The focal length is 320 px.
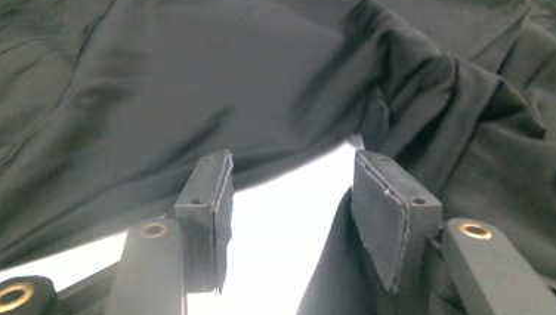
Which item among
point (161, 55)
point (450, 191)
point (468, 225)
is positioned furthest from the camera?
point (161, 55)

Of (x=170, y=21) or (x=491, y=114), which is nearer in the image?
(x=491, y=114)

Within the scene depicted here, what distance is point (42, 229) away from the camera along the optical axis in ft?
0.36

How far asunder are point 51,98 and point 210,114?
0.08 m

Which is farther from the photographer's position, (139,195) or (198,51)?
(198,51)

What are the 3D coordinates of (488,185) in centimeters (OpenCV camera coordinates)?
(7.6, 1.0, 11.9)

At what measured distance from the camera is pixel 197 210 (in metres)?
0.07

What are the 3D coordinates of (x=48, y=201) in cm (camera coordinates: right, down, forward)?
(-8.5, 1.6, 11.4)

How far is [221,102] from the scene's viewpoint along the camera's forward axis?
0.498 feet

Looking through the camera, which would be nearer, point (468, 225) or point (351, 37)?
point (468, 225)

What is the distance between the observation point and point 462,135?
0.428 ft

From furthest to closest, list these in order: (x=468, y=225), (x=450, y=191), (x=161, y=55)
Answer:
(x=161, y=55) > (x=450, y=191) > (x=468, y=225)

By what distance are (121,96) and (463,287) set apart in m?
0.15

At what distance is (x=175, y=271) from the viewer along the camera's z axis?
5.4 cm

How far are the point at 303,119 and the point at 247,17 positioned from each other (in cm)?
7.5

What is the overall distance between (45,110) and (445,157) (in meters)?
0.18

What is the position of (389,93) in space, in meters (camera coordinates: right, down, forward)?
(0.050, -0.029, 0.147)

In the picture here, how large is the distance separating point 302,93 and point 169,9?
98 millimetres

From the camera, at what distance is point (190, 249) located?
0.07 m

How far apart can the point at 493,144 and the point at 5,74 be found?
0.23m

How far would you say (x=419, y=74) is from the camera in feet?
0.49

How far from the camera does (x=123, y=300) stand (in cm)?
4.8

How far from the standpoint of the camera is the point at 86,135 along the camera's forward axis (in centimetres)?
13.3
